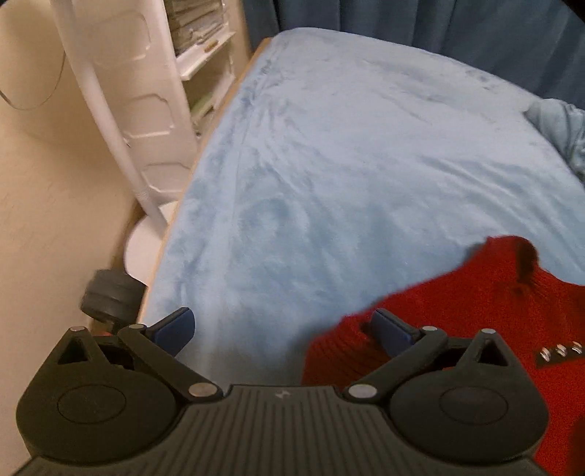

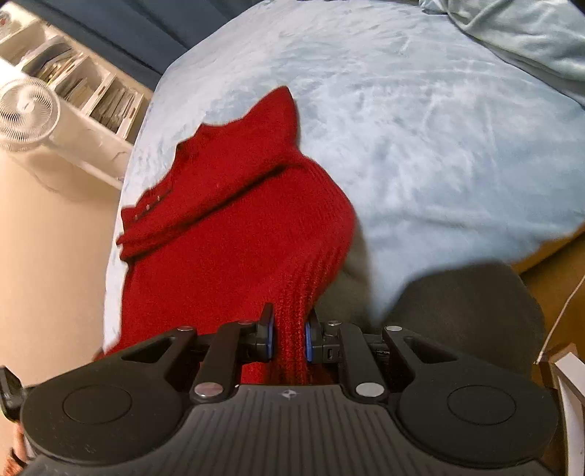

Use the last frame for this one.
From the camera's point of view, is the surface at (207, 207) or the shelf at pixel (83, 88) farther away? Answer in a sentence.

Measured from the camera, the farther of the shelf at pixel (83, 88) and the surface at (207, 207) is the shelf at pixel (83, 88).

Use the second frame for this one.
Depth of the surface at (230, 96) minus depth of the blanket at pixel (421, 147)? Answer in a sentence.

With the blanket at pixel (421, 147) set to zero depth, the surface at (230, 96) sits at 31.3 centimeters.

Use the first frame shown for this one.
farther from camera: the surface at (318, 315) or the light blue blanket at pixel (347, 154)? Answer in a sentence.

Of the pair the surface at (318, 315) and the light blue blanket at pixel (347, 154), the one farther out is the light blue blanket at pixel (347, 154).

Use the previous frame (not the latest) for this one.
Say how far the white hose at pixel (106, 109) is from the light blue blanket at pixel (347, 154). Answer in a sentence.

The straight-line distance between the white hose at pixel (106, 109) and the light blue blanket at pixel (347, 154) is 45.3 centimeters.

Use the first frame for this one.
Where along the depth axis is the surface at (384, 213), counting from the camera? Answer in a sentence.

The surface at (384, 213) is at a depth of 29.8 centimeters.

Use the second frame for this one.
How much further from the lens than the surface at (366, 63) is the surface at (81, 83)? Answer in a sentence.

The difference in camera distance, the surface at (81, 83) minus the surface at (366, 63), is 53.0 centimeters.

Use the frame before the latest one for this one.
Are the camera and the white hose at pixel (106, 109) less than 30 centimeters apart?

Nope.

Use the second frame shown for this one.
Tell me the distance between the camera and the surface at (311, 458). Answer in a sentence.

Seen from the camera, the surface at (311, 458) lies at a depth of 3.8 centimeters.

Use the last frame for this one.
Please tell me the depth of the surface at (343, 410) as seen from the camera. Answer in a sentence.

Relative to the camera, the surface at (343, 410) sits at a depth of 5.1 centimeters.

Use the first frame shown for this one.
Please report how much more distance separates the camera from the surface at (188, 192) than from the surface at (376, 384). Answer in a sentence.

The depth of the surface at (188, 192) minus the depth of the surface at (376, 384) comes out to 25.5 centimeters.

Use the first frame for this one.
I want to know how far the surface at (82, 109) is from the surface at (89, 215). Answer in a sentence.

The actual distance between the surface at (82, 109) and the surface at (89, 215) is close to 28.5 centimeters.

